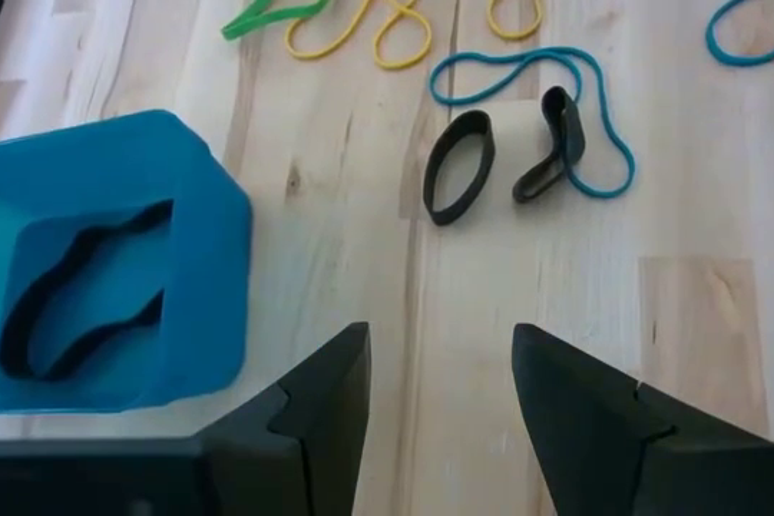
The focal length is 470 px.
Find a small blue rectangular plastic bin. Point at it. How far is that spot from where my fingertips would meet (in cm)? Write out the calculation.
Where the fingertips would meet: pixel (444, 343), depth ≈ 11.0 cm
Small blue rectangular plastic bin: pixel (42, 187), depth ≈ 25.5 cm
Forward = object depth − fingertip depth = 25.5 − 11.0 = 14.5 cm
Right of the fingertips ≈ -20.9 cm
Down from the fingertips ≈ -6.1 cm
Straight-line distance = √(forward² + right² + down²) = √(14.5² + (-20.9)² + (-6.1)²) = 26.2 cm
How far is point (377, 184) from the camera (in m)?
0.24
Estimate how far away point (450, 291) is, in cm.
21.6
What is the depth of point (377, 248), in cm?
23.1
